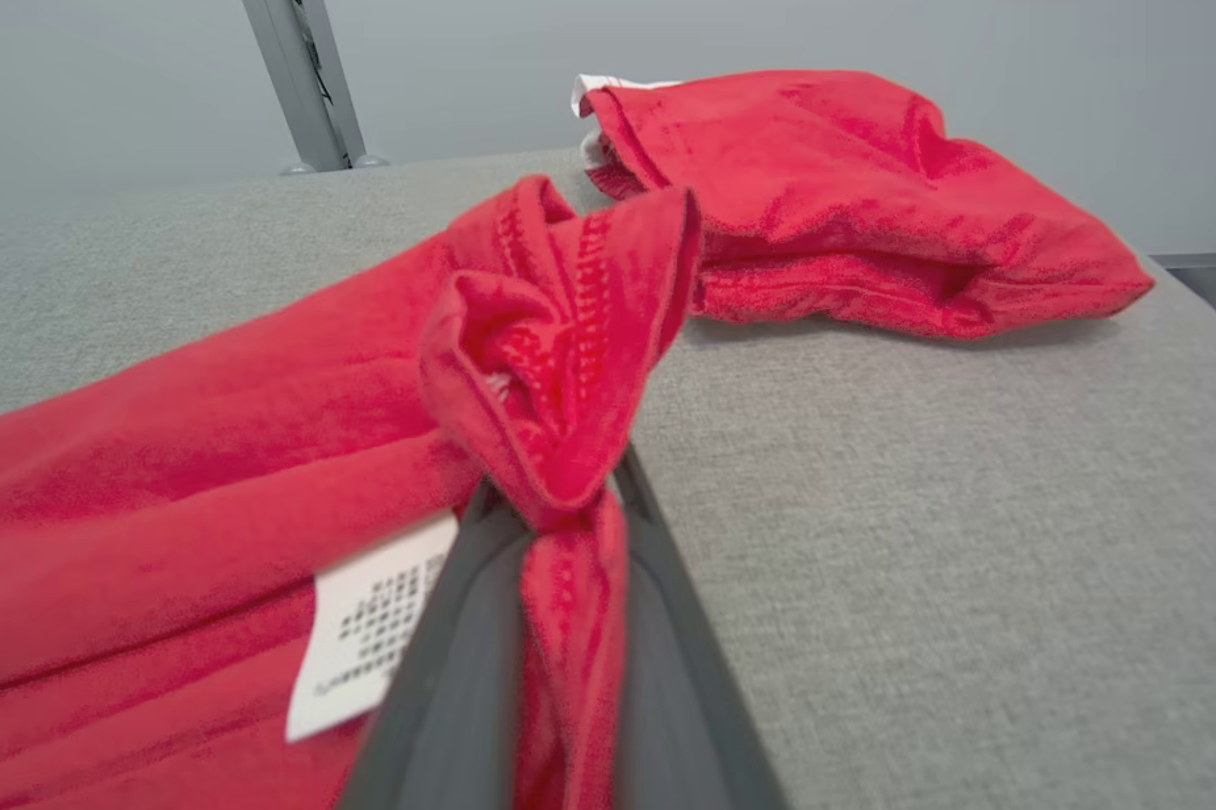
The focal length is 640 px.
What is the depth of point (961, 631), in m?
0.140
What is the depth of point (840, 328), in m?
0.213
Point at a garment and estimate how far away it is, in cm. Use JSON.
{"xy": [881, 226], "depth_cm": 19.3}
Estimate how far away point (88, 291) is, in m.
0.253
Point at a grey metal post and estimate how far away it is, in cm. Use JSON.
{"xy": [303, 105], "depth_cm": 59.1}
